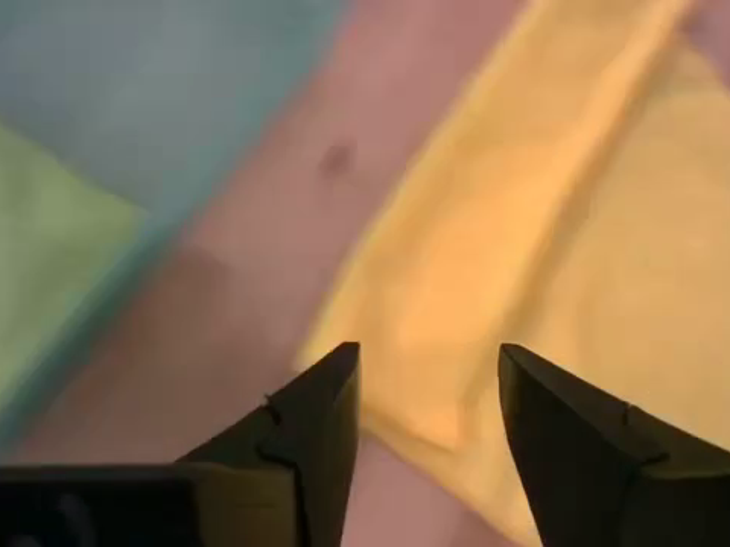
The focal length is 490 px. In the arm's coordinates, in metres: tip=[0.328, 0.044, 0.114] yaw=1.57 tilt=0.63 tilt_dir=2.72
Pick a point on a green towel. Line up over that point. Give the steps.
Green towel: pixel (14, 234)
Going straight down, the gripper lands at: (337, 375)
Gap right in the picture ≈ -0.106 m
Gap up in the picture ≈ 0.038 m
Picture right, in the arm's axes = (cos(yaw), sin(yaw)) = (cos(1.57), sin(1.57)) = (0.001, 1.000)
Picture up, in the arm's axes = (-sin(yaw), cos(yaw)) = (-1.000, 0.001)
Move = gap right * picture right + gap up * picture up = -0.106 * (0.001, 1.000) + 0.038 * (-1.000, 0.001) = (-0.038, -0.106) m
Target = tip + move = (0.328, 0.044) + (-0.038, -0.106) = (0.290, -0.062) m
Distance to move = sqrt((-0.038)^2 + (-0.106)^2) = 0.113 m
Lined up already (within 0.02 m)? 0.113 >= 0.02, so no
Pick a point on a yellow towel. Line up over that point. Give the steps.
Yellow towel: pixel (613, 230)
Going straight down, the gripper lands at: (337, 375)
Gap right in the picture ≈ 0.146 m
Gap up in the picture ≈ 0.077 m
Picture right, in the arm's axes = (cos(yaw), sin(yaw)) = (cos(1.57), sin(1.57)) = (0.001, 1.000)
Picture up, in the arm's axes = (-sin(yaw), cos(yaw)) = (-1.000, 0.001)
Move = gap right * picture right + gap up * picture up = 0.146 * (0.001, 1.000) + 0.077 * (-1.000, 0.001) = (-0.077, 0.146) m
Target = tip + move = (0.328, 0.044) + (-0.077, 0.146) = (0.251, 0.190) m
Distance to move = sqrt((-0.077)^2 + 0.146^2) = 0.165 m
Lined up already (within 0.02 m)? 0.165 >= 0.02, so no
